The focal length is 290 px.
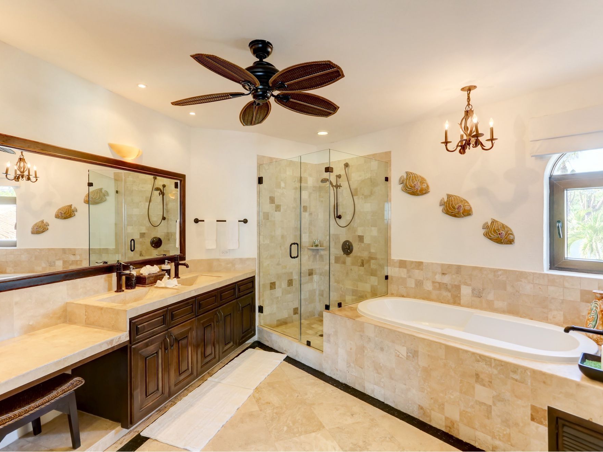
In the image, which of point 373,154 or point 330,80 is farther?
point 373,154

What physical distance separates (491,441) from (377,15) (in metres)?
2.70

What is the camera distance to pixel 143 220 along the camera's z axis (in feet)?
9.44

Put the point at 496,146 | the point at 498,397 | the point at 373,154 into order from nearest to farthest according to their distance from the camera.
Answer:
the point at 498,397, the point at 496,146, the point at 373,154

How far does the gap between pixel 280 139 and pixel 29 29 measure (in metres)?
2.64

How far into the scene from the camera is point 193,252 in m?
3.39

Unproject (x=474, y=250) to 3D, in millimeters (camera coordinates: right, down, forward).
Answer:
(1717, 244, 2894)

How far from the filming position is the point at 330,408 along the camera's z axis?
2.36m

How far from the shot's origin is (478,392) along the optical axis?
6.43ft

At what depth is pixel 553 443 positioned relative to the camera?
1.68m

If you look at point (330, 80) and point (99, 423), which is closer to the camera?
point (330, 80)

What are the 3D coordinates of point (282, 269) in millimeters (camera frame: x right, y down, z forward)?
(-250, 559, 3722)

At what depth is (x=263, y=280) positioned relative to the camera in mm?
3696

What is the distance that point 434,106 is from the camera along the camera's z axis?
285 centimetres

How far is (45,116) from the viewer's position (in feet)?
6.61

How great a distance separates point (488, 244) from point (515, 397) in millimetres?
1418

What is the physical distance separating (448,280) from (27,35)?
12.7 feet

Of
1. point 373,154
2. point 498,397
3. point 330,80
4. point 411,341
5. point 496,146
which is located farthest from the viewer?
point 373,154

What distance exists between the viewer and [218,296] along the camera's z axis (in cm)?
292

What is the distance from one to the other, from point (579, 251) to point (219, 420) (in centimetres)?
324

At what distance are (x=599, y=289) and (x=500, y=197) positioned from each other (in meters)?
1.00

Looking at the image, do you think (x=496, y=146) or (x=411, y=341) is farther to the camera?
(x=496, y=146)

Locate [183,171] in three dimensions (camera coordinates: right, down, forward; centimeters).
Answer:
(-138, -64, 334)
